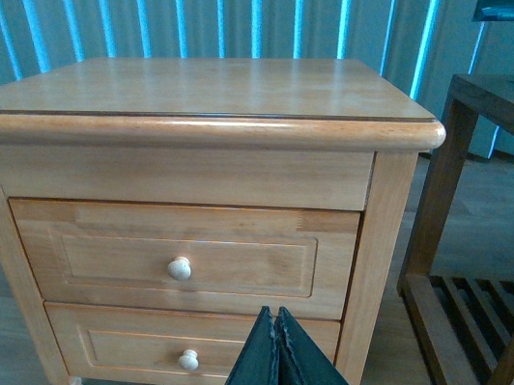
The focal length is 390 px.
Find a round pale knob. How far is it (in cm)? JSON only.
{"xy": [180, 270], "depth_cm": 41.1}
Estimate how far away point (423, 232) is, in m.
0.783
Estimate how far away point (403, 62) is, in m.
1.402
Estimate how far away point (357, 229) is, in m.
0.390
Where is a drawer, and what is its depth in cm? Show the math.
Location: (94, 253)
Edges: (26, 251), (350, 266)
Span in the image = √((350 - 26)² + (266 - 251)²) = 324 px
Real span ≈ 36.8 cm
Distance = focal length × real span / span in the image = 390 × 36.8 / 324 = 44.3 cm
